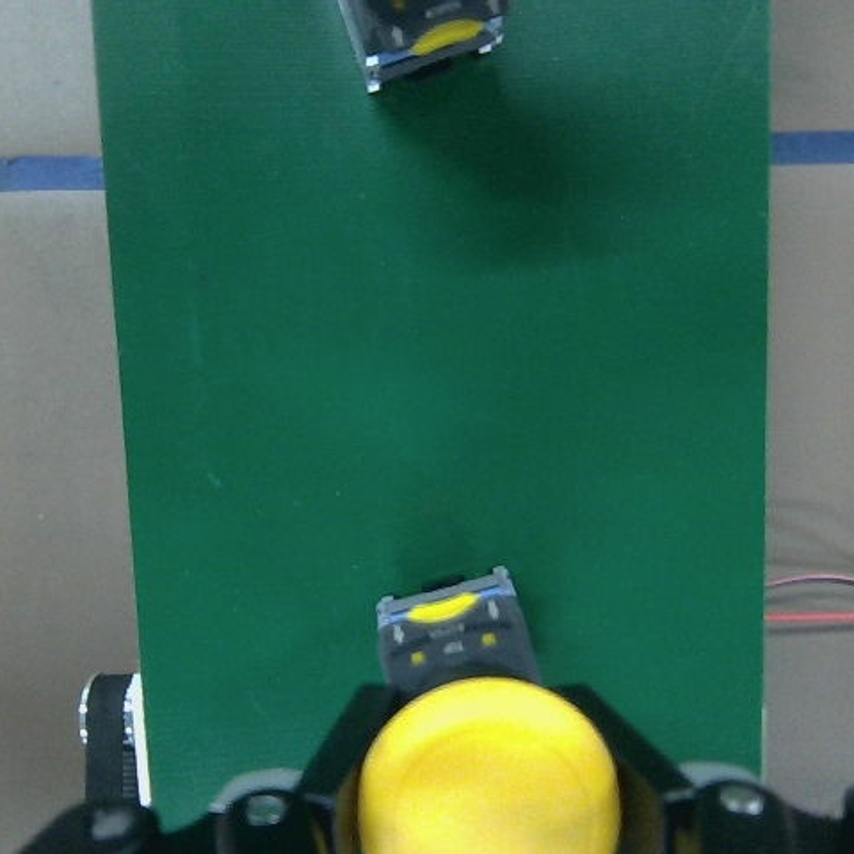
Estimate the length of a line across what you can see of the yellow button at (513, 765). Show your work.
Physical span ≈ 3.9 cm
Endpoints: (363, 765), (612, 765)
Span in pixels = 612 − 363 = 249 px
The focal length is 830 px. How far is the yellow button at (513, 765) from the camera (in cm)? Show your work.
Distance = focal length × physical span ÷ span in pixels = 830 × 3.9 ÷ 249 = 13.0 cm
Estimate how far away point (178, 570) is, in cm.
19.2
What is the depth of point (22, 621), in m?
0.27
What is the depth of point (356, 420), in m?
0.19
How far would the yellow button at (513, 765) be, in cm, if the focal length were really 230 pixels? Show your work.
Distance = focal length × physical span ÷ span in pixels = 230 × 3.9 ÷ 249 = 3.6 cm
